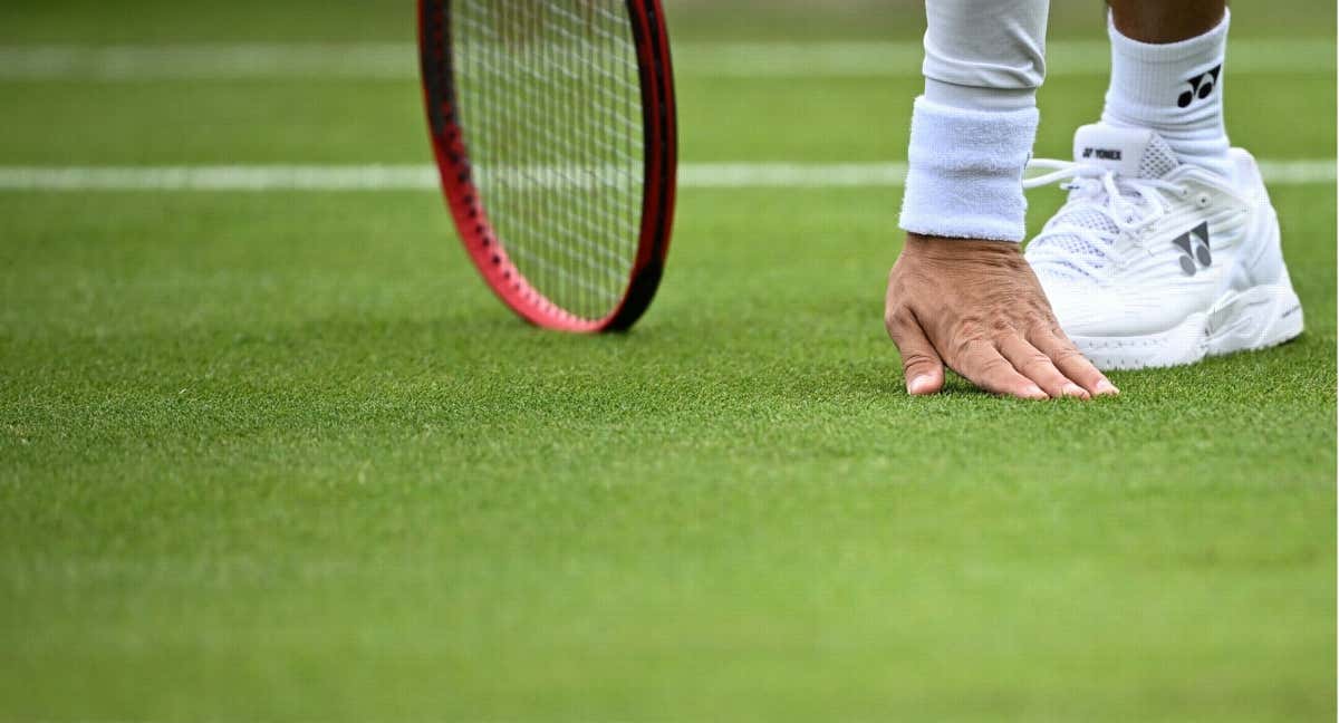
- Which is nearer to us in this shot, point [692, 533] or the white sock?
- point [692, 533]
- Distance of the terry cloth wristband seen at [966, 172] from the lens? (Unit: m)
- approximately 1.58 meters
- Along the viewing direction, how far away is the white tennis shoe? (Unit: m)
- approximately 1.69 meters
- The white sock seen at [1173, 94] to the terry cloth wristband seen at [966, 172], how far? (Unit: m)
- approximately 0.20 meters
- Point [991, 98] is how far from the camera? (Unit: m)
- approximately 1.58 meters
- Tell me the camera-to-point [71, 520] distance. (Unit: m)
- approximately 1.36 meters
